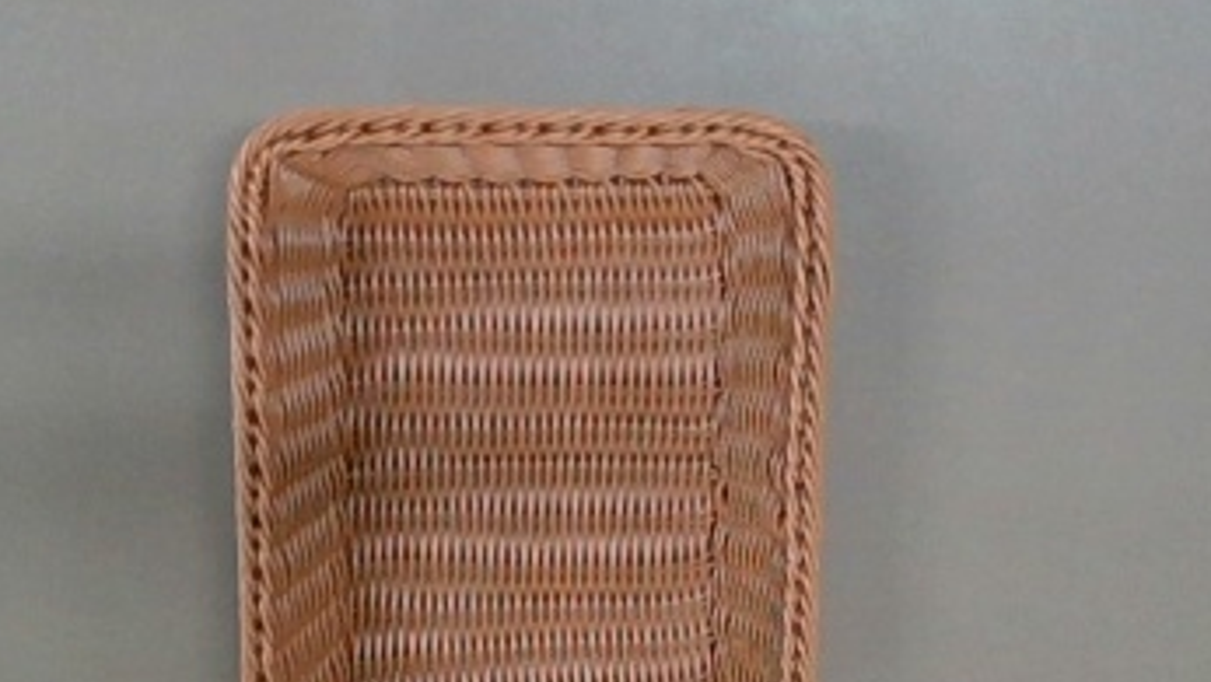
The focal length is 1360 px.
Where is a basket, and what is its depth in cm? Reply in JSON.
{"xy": [533, 330], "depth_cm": 61.4}
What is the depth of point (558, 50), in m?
0.601
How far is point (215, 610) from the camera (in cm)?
62.9
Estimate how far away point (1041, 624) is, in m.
0.645
